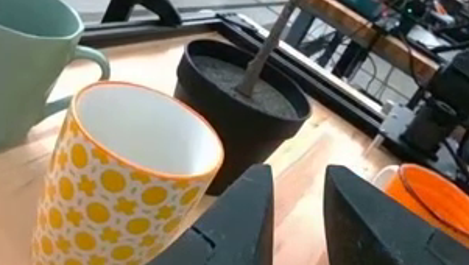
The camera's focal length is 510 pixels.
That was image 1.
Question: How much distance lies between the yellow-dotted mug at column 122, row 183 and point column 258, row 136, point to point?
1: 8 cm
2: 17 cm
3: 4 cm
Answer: 2

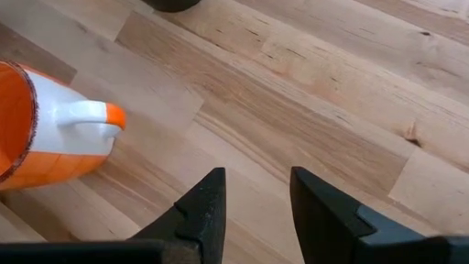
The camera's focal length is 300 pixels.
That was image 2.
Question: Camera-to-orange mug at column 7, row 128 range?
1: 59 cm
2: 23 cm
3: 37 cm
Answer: 2

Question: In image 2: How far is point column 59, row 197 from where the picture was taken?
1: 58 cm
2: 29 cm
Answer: 2

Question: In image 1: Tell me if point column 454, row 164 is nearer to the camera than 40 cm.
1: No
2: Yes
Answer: 1

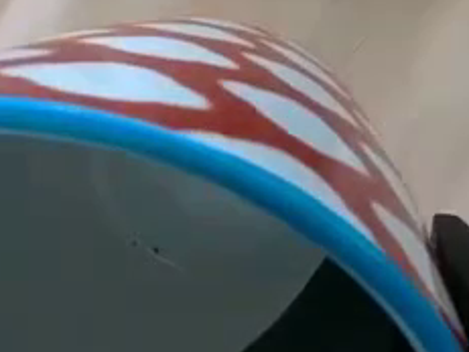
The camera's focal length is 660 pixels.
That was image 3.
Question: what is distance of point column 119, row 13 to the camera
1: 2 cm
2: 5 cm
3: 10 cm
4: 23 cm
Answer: 4

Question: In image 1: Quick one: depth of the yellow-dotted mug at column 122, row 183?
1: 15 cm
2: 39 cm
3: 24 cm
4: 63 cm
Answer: 3

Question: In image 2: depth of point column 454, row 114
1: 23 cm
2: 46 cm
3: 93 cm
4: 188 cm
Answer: 1

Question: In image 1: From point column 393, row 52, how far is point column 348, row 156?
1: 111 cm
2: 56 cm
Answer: 1

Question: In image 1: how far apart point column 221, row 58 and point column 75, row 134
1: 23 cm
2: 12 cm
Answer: 1

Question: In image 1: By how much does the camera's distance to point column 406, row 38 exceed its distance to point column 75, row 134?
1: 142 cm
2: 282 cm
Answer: 1

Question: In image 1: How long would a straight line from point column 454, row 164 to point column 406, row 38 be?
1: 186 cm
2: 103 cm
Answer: 2

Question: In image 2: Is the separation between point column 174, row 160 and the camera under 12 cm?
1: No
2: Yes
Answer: 1

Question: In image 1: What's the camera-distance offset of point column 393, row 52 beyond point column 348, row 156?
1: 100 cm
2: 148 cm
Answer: 1

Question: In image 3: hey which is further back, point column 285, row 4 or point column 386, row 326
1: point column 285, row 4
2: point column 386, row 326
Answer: 1

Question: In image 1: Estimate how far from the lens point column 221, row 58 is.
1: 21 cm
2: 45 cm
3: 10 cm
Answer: 2

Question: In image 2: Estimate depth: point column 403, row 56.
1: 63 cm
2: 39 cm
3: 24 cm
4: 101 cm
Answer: 3

